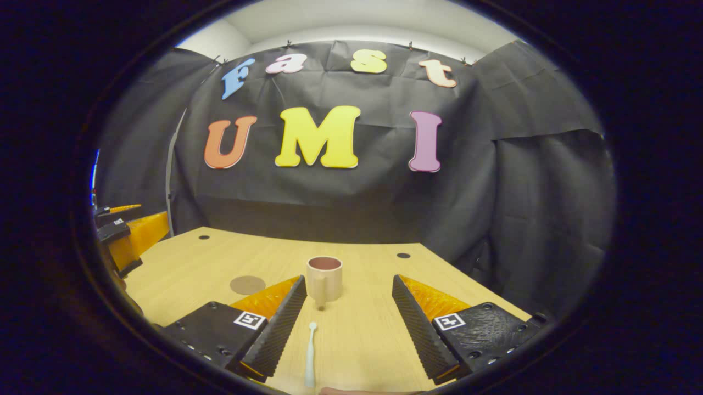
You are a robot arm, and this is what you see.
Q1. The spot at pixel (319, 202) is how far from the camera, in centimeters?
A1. About 70.3 centimeters

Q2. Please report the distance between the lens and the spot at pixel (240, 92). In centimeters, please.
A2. About 63.6 centimeters

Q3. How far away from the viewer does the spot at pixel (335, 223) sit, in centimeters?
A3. About 72.2 centimeters

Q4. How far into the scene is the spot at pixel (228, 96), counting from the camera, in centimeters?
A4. About 63.2 centimeters

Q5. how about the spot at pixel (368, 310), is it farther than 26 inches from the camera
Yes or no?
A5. No

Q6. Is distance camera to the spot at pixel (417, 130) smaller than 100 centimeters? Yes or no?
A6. Yes

